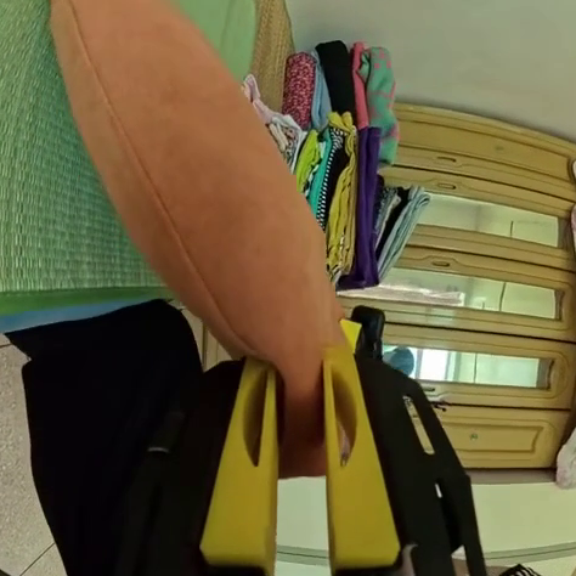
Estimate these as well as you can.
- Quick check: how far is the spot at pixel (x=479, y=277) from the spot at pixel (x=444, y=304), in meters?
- 0.25 meters
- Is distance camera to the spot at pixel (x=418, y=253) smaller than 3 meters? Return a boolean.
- true
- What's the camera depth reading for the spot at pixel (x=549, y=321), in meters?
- 1.64 meters
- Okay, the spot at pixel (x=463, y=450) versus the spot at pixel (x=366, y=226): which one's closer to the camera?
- the spot at pixel (x=366, y=226)
